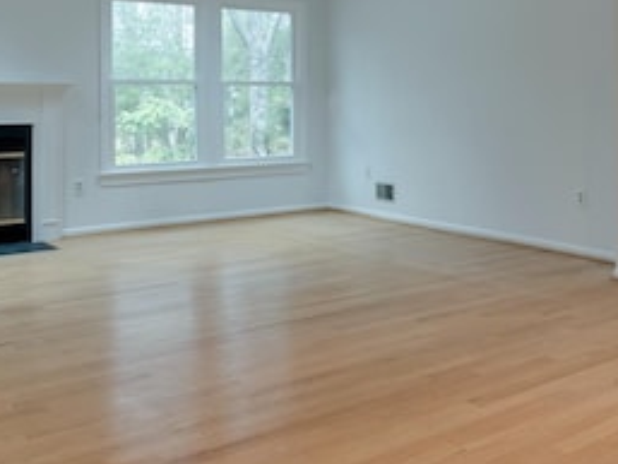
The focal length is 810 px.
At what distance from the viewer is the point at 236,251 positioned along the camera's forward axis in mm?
6483

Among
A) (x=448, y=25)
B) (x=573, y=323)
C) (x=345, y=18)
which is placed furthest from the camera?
(x=345, y=18)

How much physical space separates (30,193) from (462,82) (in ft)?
12.3

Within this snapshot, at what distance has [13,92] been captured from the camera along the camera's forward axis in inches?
272

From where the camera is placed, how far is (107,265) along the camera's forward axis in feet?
19.9

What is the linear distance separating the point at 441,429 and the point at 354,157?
5.62 meters

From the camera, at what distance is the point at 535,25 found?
609cm

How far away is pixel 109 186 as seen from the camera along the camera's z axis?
7.45 m

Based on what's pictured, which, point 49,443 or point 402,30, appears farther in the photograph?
point 402,30

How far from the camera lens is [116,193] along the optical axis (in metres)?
7.50

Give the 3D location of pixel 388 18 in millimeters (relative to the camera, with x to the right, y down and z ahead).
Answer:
(772, -2075, 7647)

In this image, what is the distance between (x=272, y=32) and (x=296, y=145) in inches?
47.5

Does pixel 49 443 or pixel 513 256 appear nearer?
pixel 49 443

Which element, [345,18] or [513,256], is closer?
[513,256]

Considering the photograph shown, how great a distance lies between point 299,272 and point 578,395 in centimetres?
271

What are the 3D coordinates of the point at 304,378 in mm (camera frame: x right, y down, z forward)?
(-4, 602, 3556)

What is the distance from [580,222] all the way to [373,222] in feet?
7.68

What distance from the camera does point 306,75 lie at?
8460 mm

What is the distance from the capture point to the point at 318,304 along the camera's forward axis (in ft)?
15.8

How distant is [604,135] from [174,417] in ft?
12.6

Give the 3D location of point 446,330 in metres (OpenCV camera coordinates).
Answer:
(0.71, 0.49, 4.19)

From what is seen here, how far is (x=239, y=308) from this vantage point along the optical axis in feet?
15.6

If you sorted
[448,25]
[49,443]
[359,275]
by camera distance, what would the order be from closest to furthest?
[49,443]
[359,275]
[448,25]
